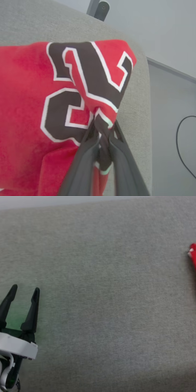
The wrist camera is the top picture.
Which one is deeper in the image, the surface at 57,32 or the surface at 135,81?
the surface at 135,81
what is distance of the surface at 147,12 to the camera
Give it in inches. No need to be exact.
20 inches
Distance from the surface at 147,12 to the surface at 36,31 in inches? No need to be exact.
19 inches
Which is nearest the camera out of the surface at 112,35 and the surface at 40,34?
the surface at 40,34
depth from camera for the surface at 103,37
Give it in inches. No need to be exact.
12 inches
